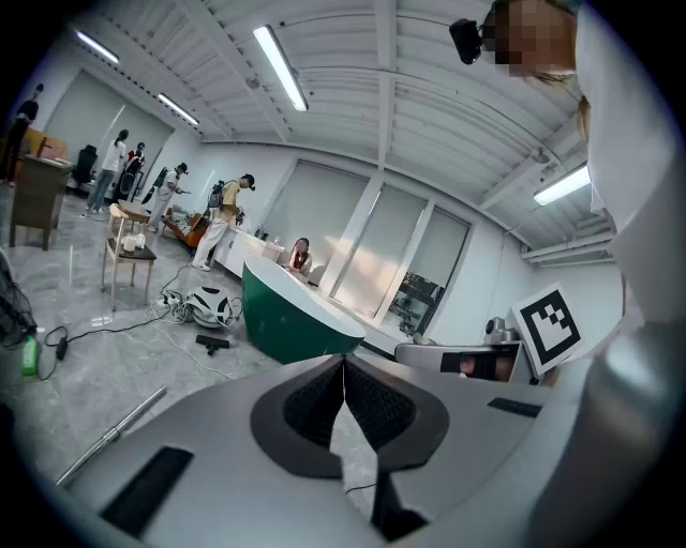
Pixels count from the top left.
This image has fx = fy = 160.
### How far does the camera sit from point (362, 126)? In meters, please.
~1.88 m

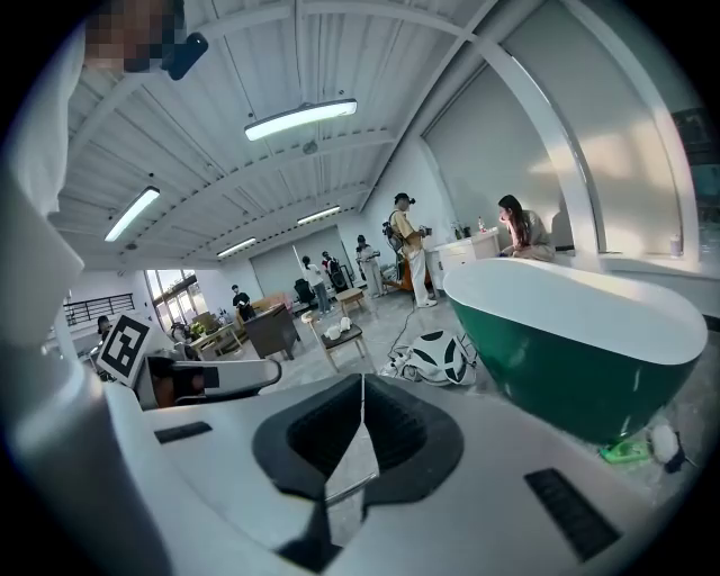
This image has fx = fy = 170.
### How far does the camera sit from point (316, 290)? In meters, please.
~4.30 m

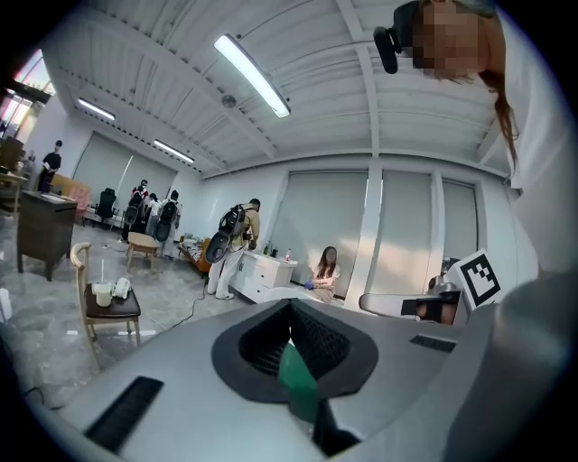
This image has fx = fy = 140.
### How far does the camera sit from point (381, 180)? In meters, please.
~1.80 m

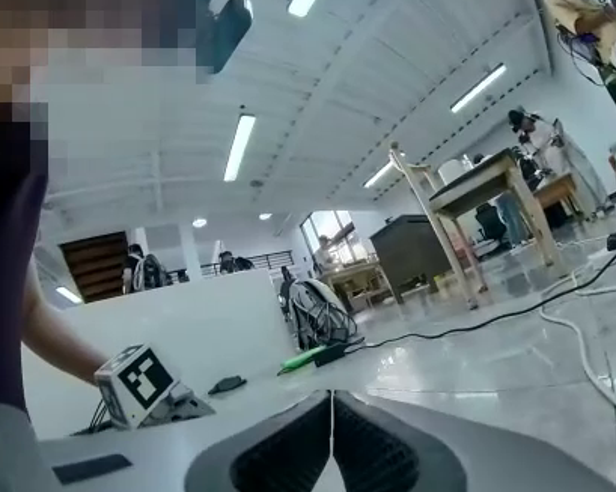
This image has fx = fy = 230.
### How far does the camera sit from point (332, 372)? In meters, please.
~0.62 m

